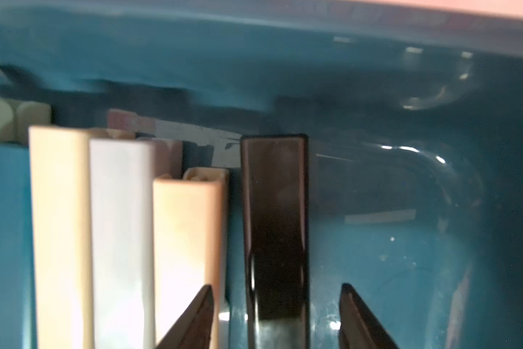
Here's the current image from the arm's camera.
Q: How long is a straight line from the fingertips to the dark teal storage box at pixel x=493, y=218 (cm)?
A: 9.8
